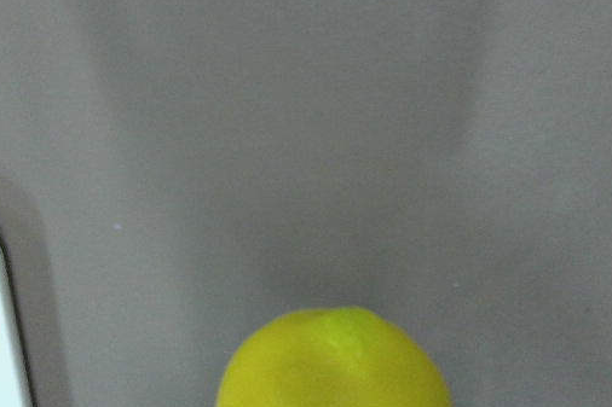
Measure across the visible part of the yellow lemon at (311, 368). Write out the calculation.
Real size ≈ 5.5 cm
Edges: (227, 368), (436, 368)
Apparent size = 436 - 227 = 209 px
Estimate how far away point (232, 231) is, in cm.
22.5
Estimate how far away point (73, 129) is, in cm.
22.4
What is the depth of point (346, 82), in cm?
19.9
